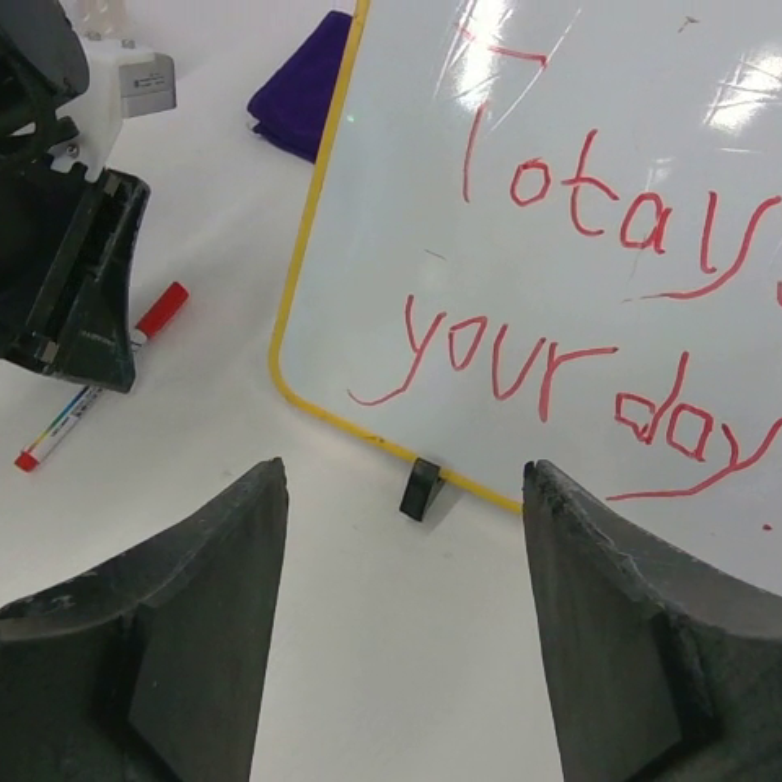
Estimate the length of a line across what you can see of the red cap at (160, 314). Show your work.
Physical span ≈ 3.7 cm
Opposite edges: (144, 333), (183, 288)
Apparent span = sqrt((183 - 144)^2 + (333 - 288)^2) = 60 px
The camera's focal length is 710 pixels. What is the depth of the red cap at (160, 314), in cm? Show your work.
Distance from the camera = focal length * physical span / apparent span = 710 * 3.7 / 60 = 43.8 cm
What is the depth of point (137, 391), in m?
0.406
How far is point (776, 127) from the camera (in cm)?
27.2
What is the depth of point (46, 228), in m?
0.299
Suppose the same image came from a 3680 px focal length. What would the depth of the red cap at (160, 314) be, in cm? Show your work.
Distance from the camera = focal length * physical span / apparent span = 3680 * 3.7 / 60 = 226.9 cm
